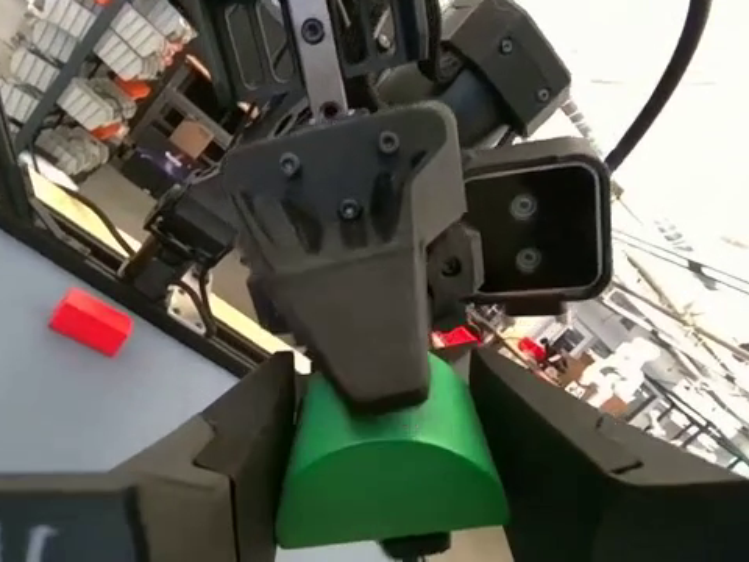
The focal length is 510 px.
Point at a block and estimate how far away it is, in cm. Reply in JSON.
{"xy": [390, 445], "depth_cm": 7.4}
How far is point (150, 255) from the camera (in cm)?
52.7
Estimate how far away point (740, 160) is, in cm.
312.3
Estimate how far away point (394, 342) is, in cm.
8.0
